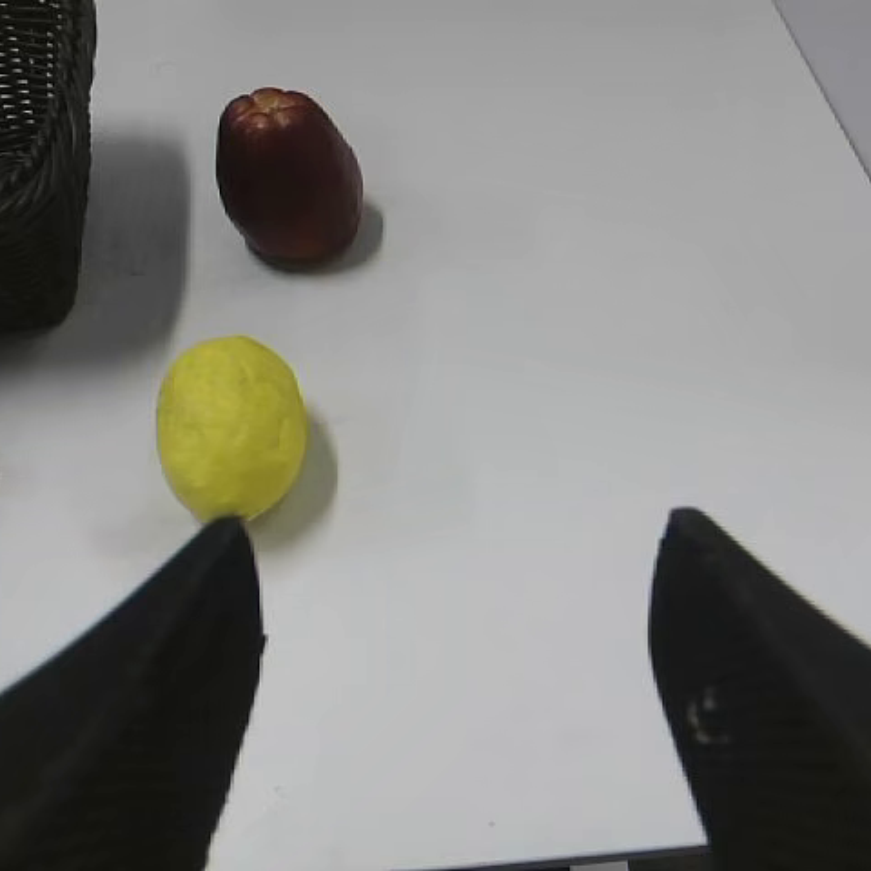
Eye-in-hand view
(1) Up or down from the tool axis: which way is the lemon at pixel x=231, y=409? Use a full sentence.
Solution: To aim directly at the lemon at pixel x=231, y=409, the end effector must shift, in its own frame, down.
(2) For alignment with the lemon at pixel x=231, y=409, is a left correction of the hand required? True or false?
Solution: True.
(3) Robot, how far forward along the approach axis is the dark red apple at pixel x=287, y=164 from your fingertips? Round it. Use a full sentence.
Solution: Along the gripper's pointing direction, the dark red apple at pixel x=287, y=164 lies ahead of the fingertips by 28 cm.
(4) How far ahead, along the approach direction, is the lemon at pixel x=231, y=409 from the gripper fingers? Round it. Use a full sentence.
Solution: For the fingertips to be even with the lemon at pixel x=231, y=409, the arm must advance 17 cm.
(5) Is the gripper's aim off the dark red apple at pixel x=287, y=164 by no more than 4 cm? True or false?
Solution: False.
